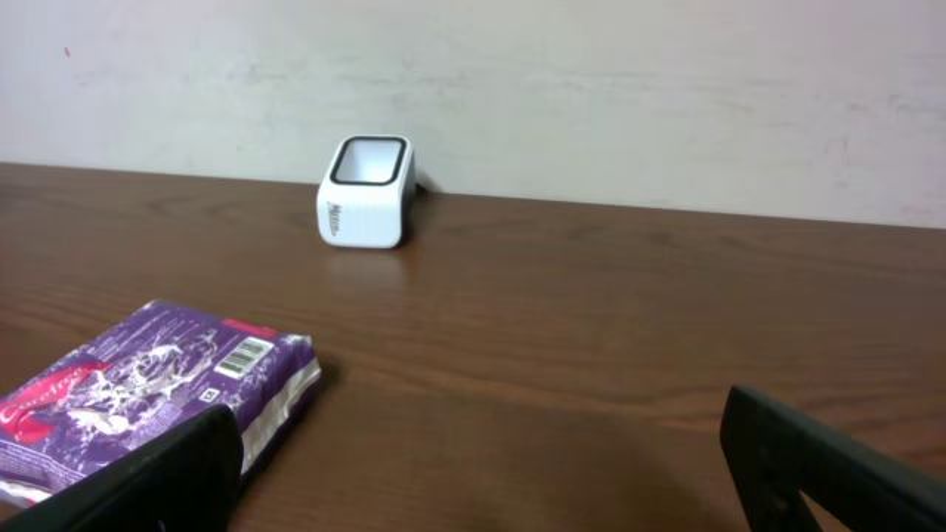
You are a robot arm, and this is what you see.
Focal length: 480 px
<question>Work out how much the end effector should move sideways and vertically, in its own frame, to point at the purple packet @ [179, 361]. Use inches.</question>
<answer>left: 6.4, down: 3.5</answer>
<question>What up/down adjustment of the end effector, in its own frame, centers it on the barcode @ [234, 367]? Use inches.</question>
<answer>down: 3.6</answer>
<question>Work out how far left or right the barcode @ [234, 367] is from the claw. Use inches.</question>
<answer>left: 5.2</answer>
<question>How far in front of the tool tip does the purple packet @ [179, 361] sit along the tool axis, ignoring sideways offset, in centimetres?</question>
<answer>14.6</answer>
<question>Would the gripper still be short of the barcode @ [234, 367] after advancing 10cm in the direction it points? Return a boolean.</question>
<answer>True</answer>
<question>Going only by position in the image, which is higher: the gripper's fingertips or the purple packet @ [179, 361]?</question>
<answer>The purple packet @ [179, 361]</answer>
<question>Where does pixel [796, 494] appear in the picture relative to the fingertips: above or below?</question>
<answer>Below</answer>
